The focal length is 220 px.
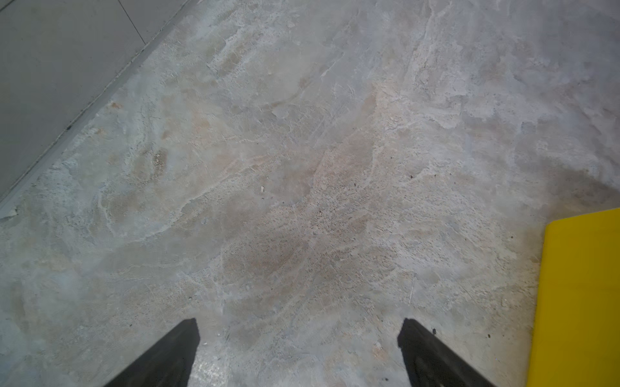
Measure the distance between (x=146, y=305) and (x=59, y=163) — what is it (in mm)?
134

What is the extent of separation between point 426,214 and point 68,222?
0.978 ft

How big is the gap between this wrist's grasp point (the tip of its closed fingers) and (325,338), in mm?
89

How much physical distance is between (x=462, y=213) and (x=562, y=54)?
26.7 centimetres

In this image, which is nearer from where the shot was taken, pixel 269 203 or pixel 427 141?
pixel 269 203

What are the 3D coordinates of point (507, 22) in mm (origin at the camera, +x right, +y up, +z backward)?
(264, 214, -281)

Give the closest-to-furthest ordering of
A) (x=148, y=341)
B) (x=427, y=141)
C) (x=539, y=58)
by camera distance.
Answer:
(x=148, y=341)
(x=427, y=141)
(x=539, y=58)

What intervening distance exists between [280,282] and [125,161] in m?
0.163

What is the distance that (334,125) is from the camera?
21.4 centimetres

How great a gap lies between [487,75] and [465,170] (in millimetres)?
126

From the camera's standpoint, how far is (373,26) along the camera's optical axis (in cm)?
25.3

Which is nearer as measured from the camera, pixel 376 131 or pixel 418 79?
pixel 376 131

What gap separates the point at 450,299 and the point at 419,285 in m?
0.028

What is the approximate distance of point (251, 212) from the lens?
184 mm

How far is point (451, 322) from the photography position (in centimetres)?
17.8

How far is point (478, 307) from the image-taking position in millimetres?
184

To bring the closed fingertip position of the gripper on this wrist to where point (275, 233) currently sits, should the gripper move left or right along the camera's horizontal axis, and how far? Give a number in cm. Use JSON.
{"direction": "left", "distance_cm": 2.2}

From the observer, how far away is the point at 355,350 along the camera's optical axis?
6.56 inches

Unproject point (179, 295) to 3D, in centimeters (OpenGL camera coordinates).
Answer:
(-9.4, -6.8, -16.4)

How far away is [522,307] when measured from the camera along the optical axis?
7.39 inches

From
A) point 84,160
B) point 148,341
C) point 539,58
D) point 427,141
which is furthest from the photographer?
point 539,58

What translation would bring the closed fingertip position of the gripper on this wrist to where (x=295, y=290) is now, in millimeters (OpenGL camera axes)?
(-6, -17, -79)

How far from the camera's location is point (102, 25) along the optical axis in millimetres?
207

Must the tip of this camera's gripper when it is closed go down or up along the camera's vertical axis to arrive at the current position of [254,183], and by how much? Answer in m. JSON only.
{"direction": "up", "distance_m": 0.064}

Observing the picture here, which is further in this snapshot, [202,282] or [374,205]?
[374,205]

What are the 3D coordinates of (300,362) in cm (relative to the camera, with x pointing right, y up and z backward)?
(-0.2, -11.3, -16.1)

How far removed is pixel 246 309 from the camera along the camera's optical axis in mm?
166
